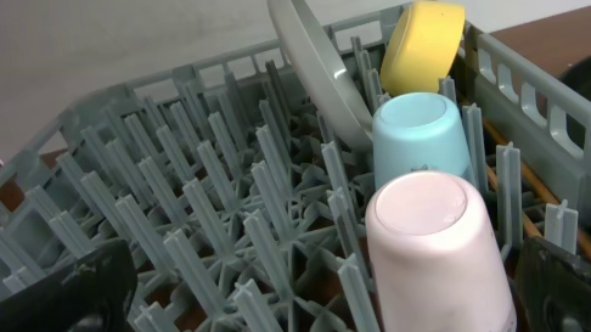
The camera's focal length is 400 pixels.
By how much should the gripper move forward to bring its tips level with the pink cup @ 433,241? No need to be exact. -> 0.06 metres
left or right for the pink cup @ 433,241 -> Right
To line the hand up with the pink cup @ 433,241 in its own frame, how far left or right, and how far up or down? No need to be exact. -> 0.05 metres right, 0.05 metres down
